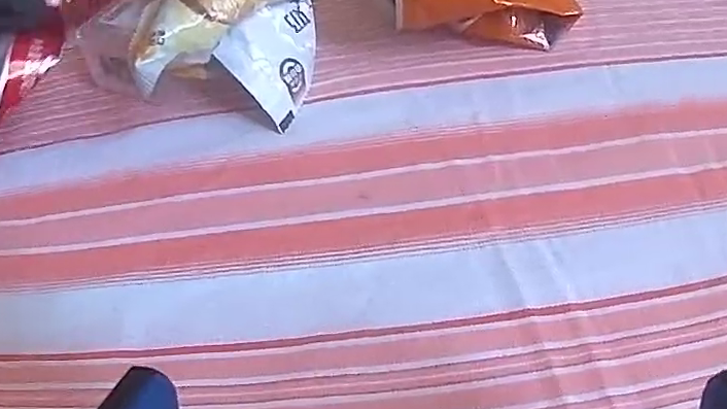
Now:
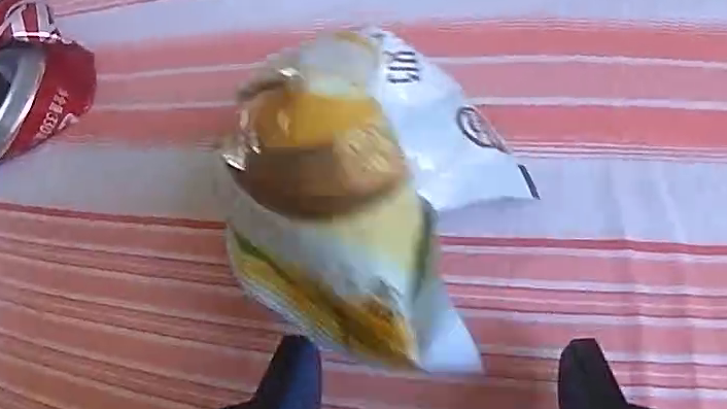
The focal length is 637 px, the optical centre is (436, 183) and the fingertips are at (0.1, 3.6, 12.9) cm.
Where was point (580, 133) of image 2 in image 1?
[464, 227]
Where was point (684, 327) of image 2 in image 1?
[593, 369]
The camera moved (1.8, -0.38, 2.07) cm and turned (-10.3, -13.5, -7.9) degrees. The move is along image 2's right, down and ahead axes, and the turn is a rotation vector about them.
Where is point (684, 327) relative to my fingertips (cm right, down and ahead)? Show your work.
Match in image 1: (593, 369)
Lens distortion: too large to triangulate
Depth: about 13.9 cm
Right of the camera: about 5.8 cm
Down from the camera: about 3.4 cm
From the fingertips = (right, down, depth) - fingertips = (5.8, 3.4, 13.9) - (0.1, 3.6, 12.9) = (5.7, -0.2, 1.0) cm
Between the fingers? no
